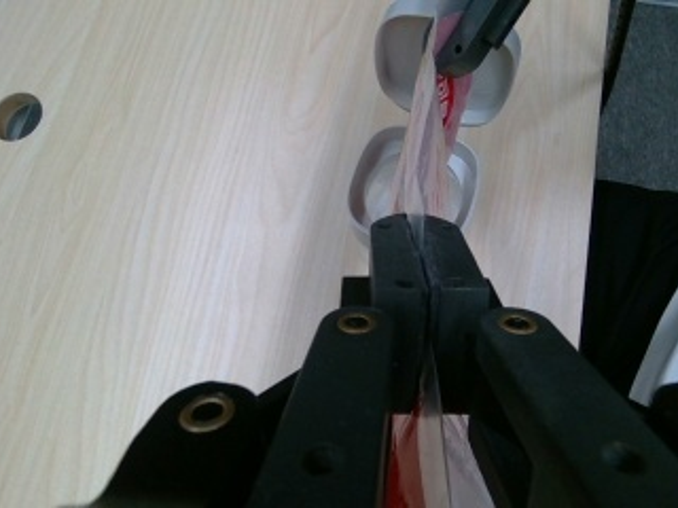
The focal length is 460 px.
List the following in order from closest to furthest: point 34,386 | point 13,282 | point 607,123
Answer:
1. point 34,386
2. point 13,282
3. point 607,123

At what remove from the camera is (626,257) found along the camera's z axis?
403mm

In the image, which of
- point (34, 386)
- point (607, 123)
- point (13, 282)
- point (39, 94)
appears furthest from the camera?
point (607, 123)

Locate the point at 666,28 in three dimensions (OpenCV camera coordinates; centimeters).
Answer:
(79.6, -55.0, 104.2)

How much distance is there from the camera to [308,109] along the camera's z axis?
40.7 centimetres

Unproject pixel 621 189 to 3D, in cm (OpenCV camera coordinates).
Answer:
(28.9, -6.6, 44.4)

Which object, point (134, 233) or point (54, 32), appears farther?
point (54, 32)

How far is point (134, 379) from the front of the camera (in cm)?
36.9

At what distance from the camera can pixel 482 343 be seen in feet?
0.245

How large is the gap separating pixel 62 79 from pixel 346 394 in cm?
50.0

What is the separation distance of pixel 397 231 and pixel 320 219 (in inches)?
10.01

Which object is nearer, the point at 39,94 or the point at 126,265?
the point at 126,265

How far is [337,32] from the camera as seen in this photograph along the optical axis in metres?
0.423

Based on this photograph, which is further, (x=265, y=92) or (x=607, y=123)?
(x=607, y=123)

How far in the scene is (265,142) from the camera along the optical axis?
405 millimetres

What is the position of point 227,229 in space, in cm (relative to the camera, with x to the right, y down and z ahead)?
(-9.0, -2.0, 39.0)

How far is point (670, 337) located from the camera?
366mm

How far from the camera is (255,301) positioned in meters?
0.371

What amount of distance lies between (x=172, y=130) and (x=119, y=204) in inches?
3.11

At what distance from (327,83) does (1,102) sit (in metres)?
0.305

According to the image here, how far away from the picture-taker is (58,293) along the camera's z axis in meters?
0.397

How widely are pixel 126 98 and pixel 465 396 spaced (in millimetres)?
444

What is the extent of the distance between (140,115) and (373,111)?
0.687 feet
